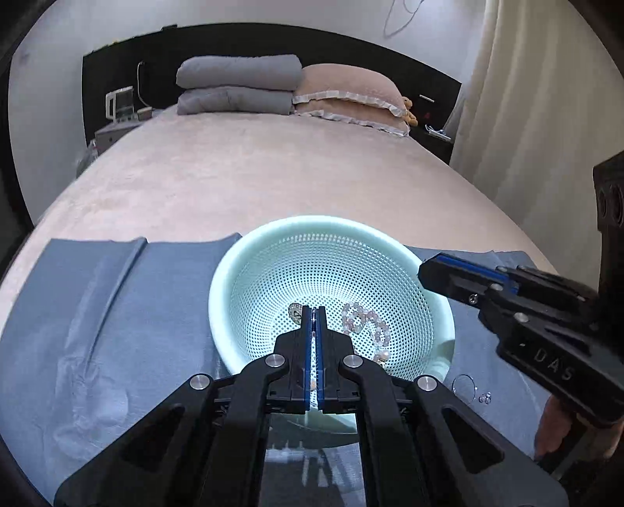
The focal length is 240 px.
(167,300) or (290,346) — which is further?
(167,300)

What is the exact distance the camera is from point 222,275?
0.179m

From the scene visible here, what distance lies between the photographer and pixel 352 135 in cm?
91.9

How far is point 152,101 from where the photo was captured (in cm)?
110.2

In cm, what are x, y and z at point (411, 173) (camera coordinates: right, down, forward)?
(32.1, -25.9, 69.6)

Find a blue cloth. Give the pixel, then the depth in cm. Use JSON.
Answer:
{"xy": [116, 312], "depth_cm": 20.4}

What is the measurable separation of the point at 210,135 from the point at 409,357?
2.648 ft

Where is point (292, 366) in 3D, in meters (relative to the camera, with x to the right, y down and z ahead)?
(-0.007, 0.041, 0.081)

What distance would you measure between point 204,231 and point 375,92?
123.1 centimetres

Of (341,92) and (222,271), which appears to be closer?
(222,271)

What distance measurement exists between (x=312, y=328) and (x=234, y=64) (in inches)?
49.32

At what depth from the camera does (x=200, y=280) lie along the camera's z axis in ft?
0.864

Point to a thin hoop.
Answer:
(465, 385)

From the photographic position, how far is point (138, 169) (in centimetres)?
45.7

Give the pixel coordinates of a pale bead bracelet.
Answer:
(364,322)

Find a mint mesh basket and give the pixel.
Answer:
(273, 241)

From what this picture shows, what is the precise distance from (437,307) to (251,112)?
1184 millimetres

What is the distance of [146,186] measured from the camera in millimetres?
404

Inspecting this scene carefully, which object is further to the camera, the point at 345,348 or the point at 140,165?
the point at 140,165

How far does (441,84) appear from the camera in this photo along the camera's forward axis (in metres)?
1.326

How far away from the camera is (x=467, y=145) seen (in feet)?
4.168
